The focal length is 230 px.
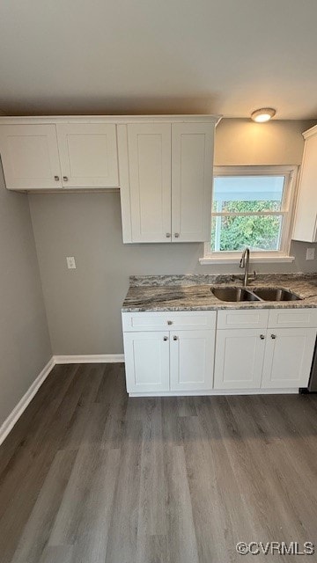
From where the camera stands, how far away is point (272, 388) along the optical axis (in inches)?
79.9

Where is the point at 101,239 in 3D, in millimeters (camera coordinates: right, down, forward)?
(-566, -417, 2260)

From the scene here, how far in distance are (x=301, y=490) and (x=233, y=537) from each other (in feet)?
1.67

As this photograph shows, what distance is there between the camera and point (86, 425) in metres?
1.79

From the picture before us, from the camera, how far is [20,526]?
120 cm

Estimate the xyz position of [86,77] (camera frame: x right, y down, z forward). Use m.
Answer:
(-0.45, -1.28, 1.43)

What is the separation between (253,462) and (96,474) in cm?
102

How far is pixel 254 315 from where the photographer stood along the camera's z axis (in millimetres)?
1826

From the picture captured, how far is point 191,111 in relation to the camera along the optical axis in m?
1.87

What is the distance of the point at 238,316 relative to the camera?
1.82m

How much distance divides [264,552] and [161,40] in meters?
2.59

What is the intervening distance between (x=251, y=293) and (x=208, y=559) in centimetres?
175

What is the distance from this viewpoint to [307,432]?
1698 mm

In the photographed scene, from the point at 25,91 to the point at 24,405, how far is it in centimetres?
244

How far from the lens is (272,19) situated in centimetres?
106

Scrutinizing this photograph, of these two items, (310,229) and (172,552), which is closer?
(172,552)

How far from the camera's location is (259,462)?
1.49 m

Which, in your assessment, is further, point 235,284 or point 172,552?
point 235,284

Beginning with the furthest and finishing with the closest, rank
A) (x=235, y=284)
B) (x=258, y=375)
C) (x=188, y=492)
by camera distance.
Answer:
(x=235, y=284)
(x=258, y=375)
(x=188, y=492)

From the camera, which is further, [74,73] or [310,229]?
[310,229]

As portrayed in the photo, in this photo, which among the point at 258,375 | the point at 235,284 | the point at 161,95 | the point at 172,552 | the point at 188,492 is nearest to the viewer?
the point at 172,552

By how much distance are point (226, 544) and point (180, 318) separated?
4.05 feet

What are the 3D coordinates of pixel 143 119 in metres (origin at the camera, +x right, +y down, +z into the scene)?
(-0.11, -1.24, 1.74)
